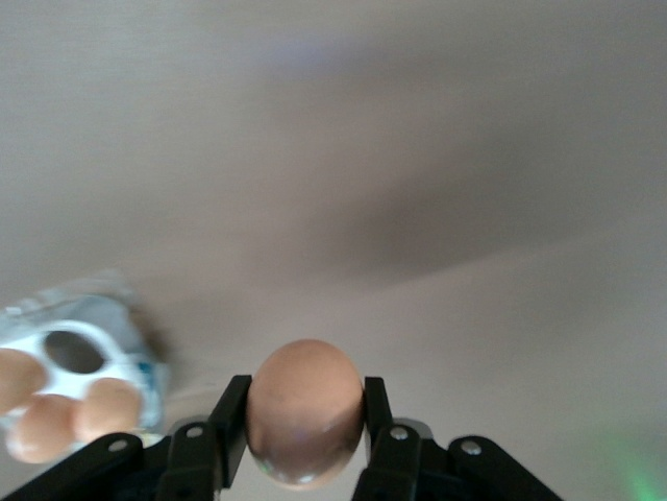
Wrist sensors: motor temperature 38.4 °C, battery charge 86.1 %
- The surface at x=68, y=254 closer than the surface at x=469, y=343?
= Yes
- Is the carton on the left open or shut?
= The carton is open, with its contents showing.
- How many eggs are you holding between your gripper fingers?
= I am holding one egg between my gripper fingers.
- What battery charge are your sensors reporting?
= My battery charge is reported as 86.1 %.
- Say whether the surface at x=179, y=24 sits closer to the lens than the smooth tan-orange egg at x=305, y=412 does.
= No
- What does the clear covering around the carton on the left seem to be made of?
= It seems to be made of clear plastic.
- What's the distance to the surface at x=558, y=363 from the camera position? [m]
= 0.323
